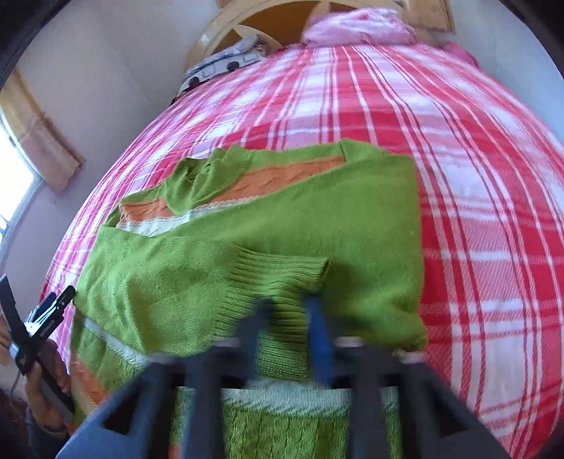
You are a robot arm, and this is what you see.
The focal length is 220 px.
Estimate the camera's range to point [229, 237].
About 15.9 centimetres.
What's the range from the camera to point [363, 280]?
About 11.1 centimetres.
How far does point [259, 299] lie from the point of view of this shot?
About 11.8 centimetres.
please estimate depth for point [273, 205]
About 16.7 centimetres.
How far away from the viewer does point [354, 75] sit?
About 33.4 centimetres.
